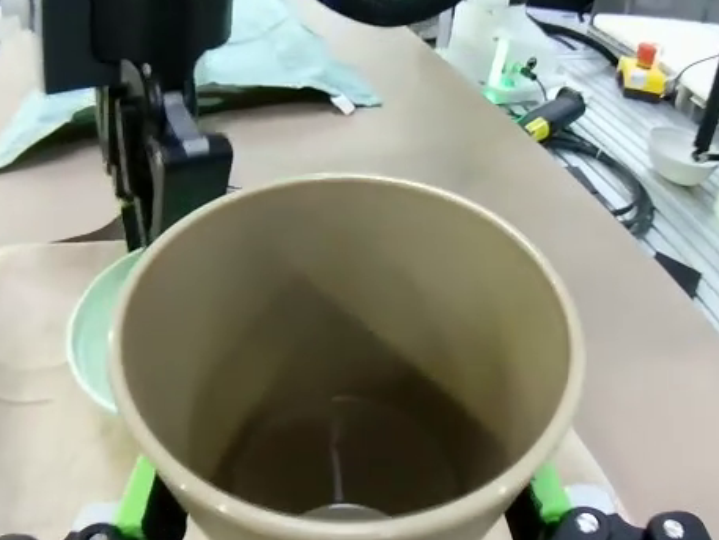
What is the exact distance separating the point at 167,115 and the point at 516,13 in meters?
0.766

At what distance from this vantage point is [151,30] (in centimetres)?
18.8

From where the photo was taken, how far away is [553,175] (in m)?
0.447

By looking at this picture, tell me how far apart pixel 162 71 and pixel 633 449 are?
27.9cm

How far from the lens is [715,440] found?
0.853 feet

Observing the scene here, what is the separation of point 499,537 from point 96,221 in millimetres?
343

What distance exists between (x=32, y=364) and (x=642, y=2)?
399.3 cm

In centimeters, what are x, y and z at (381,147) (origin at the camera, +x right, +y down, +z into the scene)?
(1.8, -10.3, 47.2)

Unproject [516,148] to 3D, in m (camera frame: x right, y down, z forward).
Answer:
(0.136, -0.106, 0.476)

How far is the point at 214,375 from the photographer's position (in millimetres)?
131

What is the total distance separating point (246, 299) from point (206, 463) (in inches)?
1.62

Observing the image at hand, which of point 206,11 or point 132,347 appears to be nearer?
point 132,347

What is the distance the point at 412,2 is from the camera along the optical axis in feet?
0.933

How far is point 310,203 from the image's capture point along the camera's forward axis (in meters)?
0.127

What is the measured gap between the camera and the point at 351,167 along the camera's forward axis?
446 millimetres

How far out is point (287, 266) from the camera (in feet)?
0.439

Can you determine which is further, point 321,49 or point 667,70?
point 667,70

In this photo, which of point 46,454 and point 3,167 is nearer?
point 46,454

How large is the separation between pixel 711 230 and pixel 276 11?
0.629 m

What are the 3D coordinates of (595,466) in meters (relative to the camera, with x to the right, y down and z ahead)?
(0.111, 0.093, 0.243)

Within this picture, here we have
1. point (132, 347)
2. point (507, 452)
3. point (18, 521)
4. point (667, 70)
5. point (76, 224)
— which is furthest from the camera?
point (667, 70)

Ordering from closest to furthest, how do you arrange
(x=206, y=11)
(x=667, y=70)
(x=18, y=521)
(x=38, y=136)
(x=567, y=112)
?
(x=206, y=11) < (x=18, y=521) < (x=38, y=136) < (x=567, y=112) < (x=667, y=70)

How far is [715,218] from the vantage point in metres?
0.654
